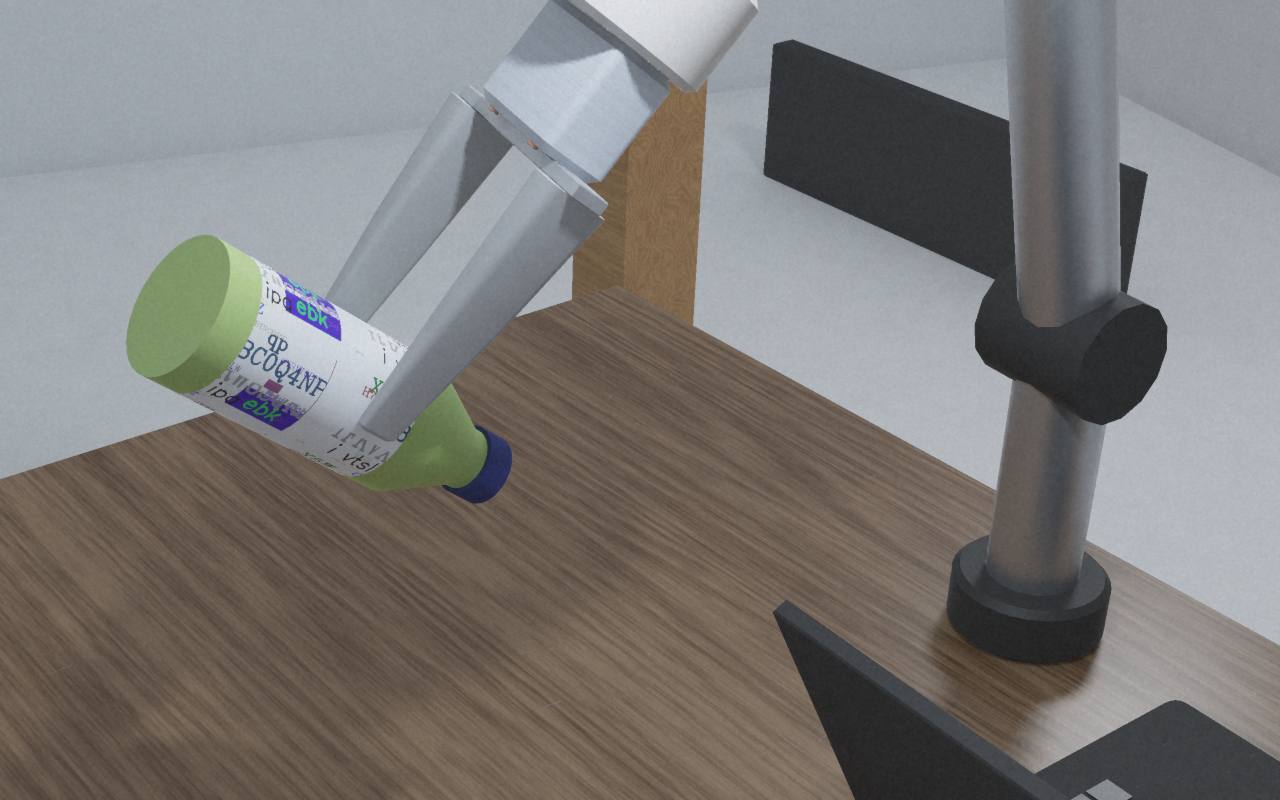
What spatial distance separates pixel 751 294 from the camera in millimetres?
3499

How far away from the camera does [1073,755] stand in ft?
3.187

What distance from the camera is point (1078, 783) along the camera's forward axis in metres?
0.952

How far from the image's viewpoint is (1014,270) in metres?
1.011

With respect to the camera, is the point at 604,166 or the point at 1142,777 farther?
the point at 1142,777

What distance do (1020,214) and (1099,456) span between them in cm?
15.6

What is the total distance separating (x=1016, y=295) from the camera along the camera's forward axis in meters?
1.000

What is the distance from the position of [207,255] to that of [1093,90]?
43.0 cm

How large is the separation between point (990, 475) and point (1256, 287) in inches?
37.82

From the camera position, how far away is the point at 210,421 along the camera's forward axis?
1262 mm

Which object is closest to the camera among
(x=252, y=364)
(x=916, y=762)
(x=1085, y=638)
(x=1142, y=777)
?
(x=252, y=364)

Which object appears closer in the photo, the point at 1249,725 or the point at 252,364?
the point at 252,364

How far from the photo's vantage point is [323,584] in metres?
1.100

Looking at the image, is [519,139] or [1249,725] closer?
[519,139]

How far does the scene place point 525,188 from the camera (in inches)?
27.69

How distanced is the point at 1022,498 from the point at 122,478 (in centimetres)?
54.9

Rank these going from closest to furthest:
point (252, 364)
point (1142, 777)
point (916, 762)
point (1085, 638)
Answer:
point (252, 364)
point (916, 762)
point (1142, 777)
point (1085, 638)

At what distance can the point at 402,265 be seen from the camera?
0.770m

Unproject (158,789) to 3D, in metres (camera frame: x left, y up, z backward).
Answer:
(0.234, -0.190, -0.939)

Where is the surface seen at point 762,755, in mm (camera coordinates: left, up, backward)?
(-62, -181, -981)

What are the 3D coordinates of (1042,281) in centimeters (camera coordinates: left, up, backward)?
(-20.2, 5.9, -96.6)

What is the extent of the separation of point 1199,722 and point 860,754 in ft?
0.893

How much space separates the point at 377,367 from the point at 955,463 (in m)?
2.333
